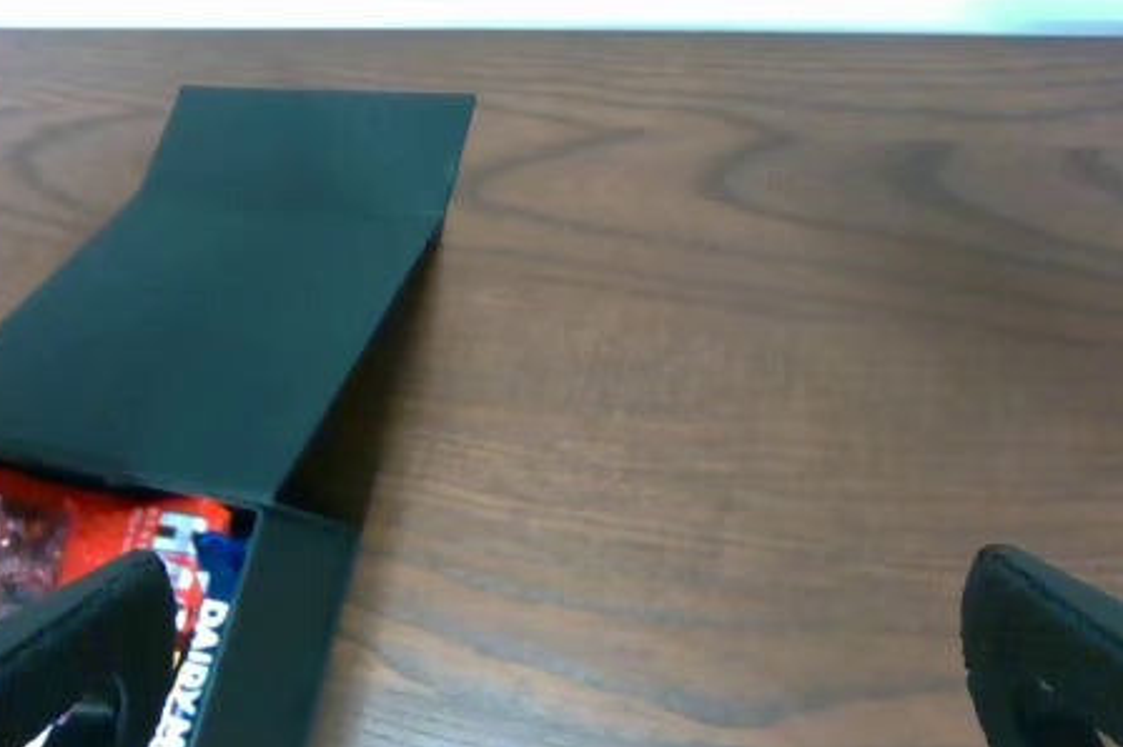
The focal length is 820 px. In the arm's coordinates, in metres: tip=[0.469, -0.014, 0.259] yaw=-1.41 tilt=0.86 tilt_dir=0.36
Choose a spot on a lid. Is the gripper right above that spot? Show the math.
Lid: pixel (154, 379)
Going straight down, the gripper lands at: (701, 652)
Error right in the picture ≈ -0.233 m
Error up in the picture ≈ 0.112 m
Picture right, in the arm's axes = (cos(yaw), sin(yaw)) = (cos(-1.41), sin(-1.41)) = (0.160, -0.987)
Picture up, in the arm's axes = (-sin(yaw), cos(yaw)) = (0.987, 0.160)
Move = error right × picture right + error up × picture up = -0.233 × (0.160, -0.987) + 0.112 × (0.987, 0.160) = (0.073, 0.248) m
New position = tip + move = (0.469, -0.014) + (0.073, 0.248) = (0.542, 0.234) m
Length of the move = √(0.073² + 0.248²) = 0.259 m
Lined up (within 0.02 m)? 0.259 ≥ 0.02, so no
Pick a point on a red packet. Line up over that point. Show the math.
Red packet: pixel (26, 532)
Going straight down, the gripper lands at: (701, 652)
Error right in the picture ≈ -0.289 m
Error up in the picture ≈ 0.046 m
Picture right, in the arm's axes = (cos(yaw), sin(yaw)) = (cos(-1.41), sin(-1.41)) = (0.160, -0.987)
Picture up, in the arm's axes = (-sin(yaw), cos(yaw)) = (0.987, 0.160)
Move = error right × picture right + error up × picture up = -0.289 × (0.160, -0.987) + 0.046 × (0.987, 0.160) = (-0.001, 0.293) m
New position = tip + move = (0.469, -0.014) + (-0.001, 0.293) = (0.468, 0.279) m
Length of the move = √((-0.001)² + 0.293²) = 0.293 m
Lined up before moving (within 0.02 m)? 0.293 ≥ 0.02, so no
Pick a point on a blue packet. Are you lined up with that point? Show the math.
Blue packet: pixel (221, 550)
Going straight down, the gripper lands at: (701, 652)
Error right in the picture ≈ -0.187 m
Error up in the picture ≈ 0.036 m
Picture right, in the arm's axes = (cos(yaw), sin(yaw)) = (cos(-1.41), sin(-1.41)) = (0.160, -0.987)
Picture up, in the arm's axes = (-sin(yaw), cos(yaw)) = (0.987, 0.160)
Move = error right × picture right + error up × picture up = -0.187 × (0.160, -0.987) + 0.036 × (0.987, 0.160) = (0.006, 0.190) m
New position = tip + move = (0.469, -0.014) + (0.006, 0.190) = (0.475, 0.176) m
Length of the move = √(0.006² + 0.190²) = 0.190 m
Lined up (within 0.02 m)? 0.190 ≥ 0.02, so no
